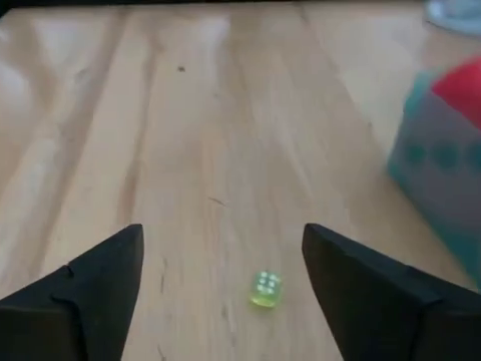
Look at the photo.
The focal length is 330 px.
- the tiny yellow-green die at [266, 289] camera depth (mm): 172
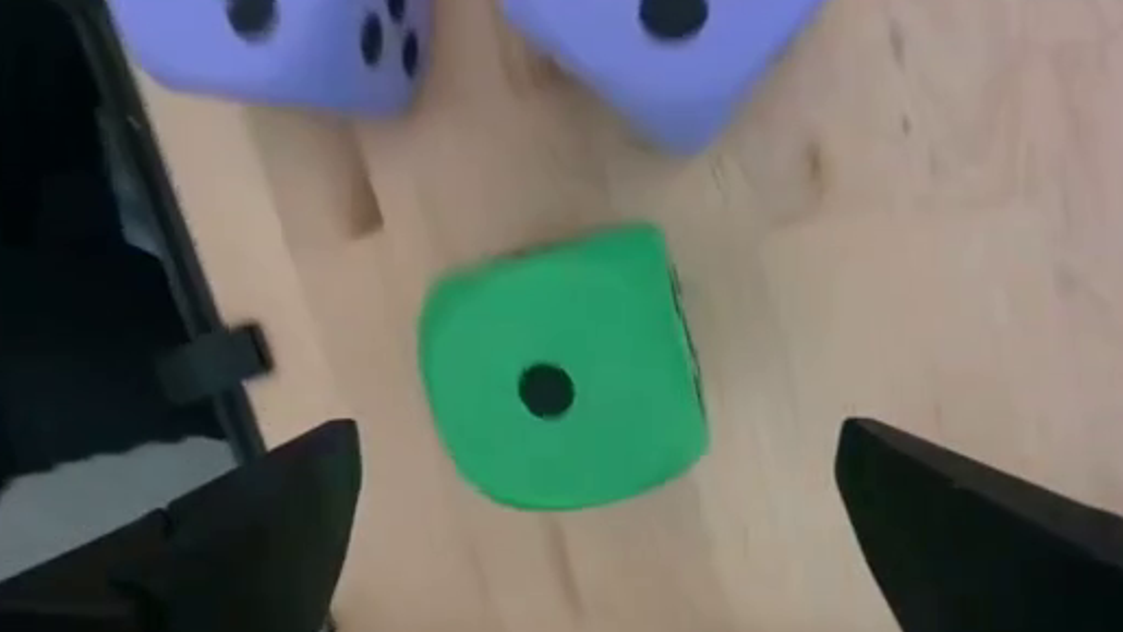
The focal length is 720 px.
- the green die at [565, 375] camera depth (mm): 206
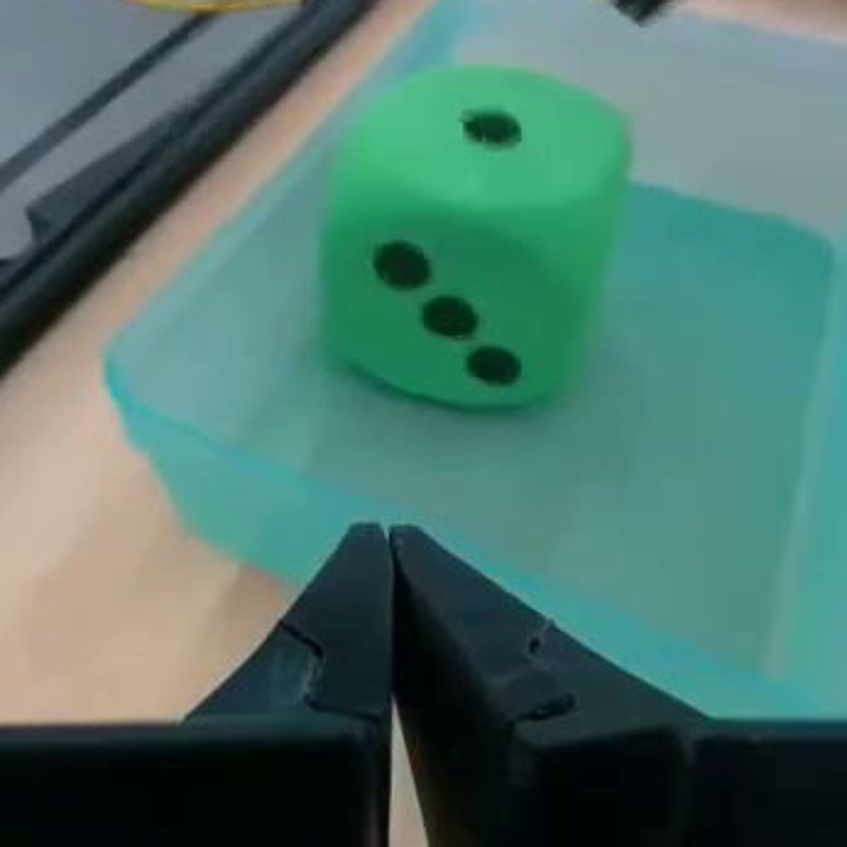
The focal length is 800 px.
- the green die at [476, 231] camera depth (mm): 204
